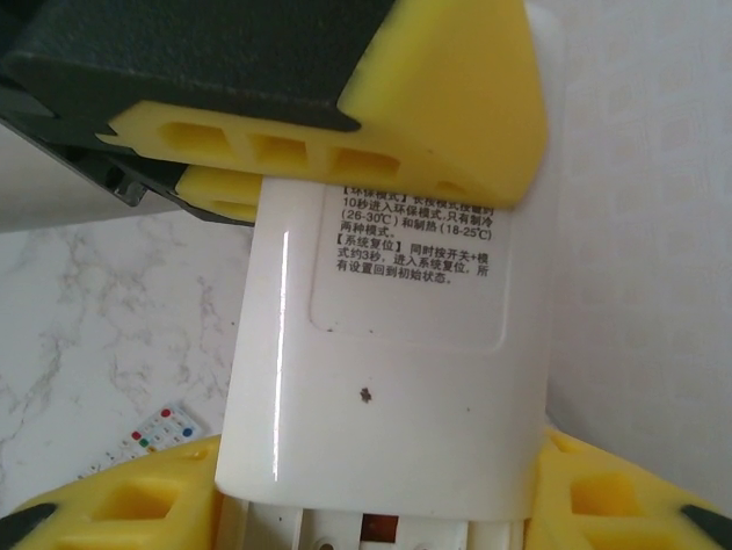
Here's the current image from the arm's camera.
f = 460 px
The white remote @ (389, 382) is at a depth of 3 in.
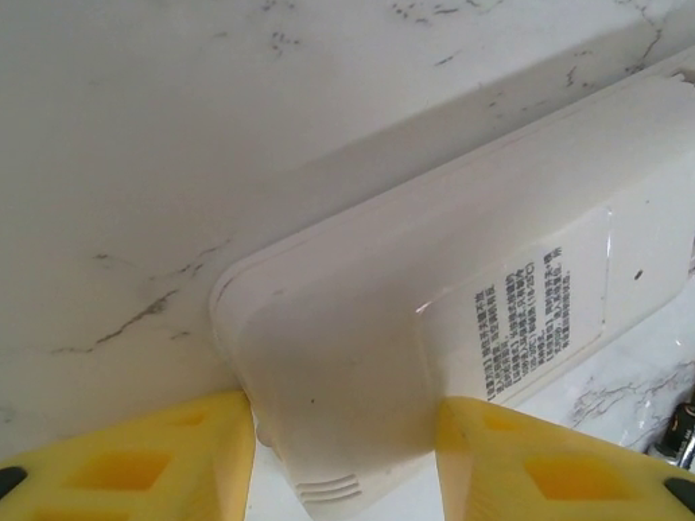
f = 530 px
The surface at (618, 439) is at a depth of 7 in.
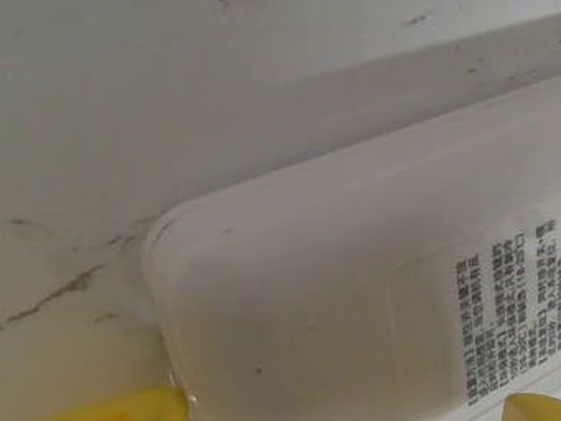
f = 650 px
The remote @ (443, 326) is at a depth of 3 in.
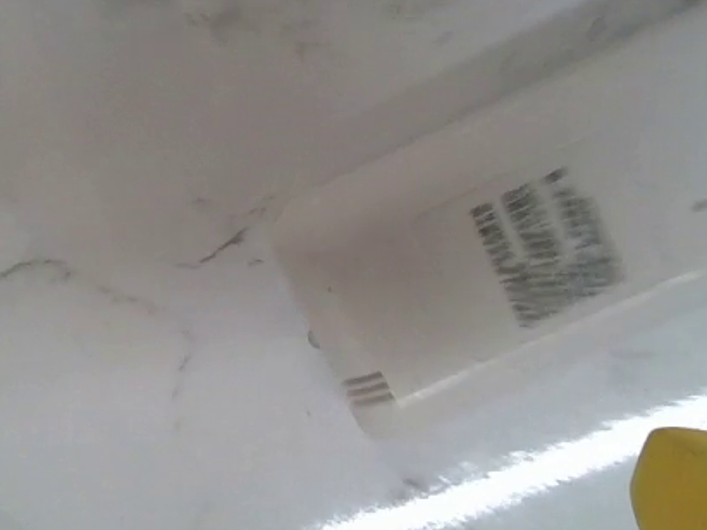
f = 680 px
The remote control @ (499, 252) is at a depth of 5 in.
